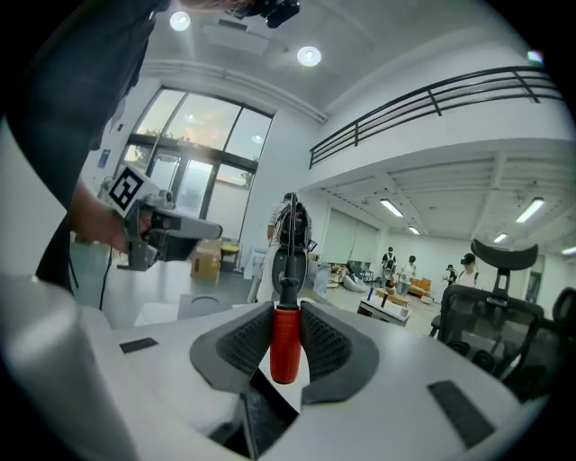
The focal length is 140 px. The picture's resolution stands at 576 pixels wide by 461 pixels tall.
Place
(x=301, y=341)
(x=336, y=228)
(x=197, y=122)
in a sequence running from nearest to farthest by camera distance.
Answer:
1. (x=301, y=341)
2. (x=197, y=122)
3. (x=336, y=228)

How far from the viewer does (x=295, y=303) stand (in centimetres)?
9.6

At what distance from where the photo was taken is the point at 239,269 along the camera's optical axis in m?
3.259

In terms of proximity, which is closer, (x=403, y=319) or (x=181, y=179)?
(x=403, y=319)

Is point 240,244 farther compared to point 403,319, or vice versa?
point 240,244

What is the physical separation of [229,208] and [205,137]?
1951mm

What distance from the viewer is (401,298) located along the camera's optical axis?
9.127ft

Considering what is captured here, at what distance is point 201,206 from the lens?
9.508 ft

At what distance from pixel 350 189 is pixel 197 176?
3.897 metres

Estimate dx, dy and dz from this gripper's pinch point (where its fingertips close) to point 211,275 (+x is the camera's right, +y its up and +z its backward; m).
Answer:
(-1.612, -0.858, -2.457)

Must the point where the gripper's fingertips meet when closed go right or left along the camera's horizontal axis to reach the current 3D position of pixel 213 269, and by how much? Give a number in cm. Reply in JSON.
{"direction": "left", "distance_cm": 154.4}

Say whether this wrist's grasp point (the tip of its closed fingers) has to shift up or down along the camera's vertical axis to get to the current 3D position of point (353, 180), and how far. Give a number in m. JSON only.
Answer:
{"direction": "up", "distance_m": 1.203}

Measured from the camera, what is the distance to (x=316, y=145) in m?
3.385

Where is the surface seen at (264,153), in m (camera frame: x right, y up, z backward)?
(-0.608, 1.986, -3.143)

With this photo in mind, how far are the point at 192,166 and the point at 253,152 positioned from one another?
1.585 metres

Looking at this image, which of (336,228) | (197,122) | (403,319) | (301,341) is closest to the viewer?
(301,341)

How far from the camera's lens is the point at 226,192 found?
122.97 inches

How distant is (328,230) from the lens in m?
4.520

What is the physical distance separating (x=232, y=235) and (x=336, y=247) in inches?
139.36

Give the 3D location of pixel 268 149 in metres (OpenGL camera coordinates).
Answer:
(-0.501, 2.130, -3.164)

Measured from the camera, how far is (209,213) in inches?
118.21

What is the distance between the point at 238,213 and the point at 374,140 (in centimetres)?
321.7

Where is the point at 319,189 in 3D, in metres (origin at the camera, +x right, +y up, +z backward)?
(0.914, 1.248, -3.864)

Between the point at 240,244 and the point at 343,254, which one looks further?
the point at 343,254

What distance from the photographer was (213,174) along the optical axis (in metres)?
2.924

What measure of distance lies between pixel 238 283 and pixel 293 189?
269.6 centimetres

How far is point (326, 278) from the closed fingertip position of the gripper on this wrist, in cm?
423.5
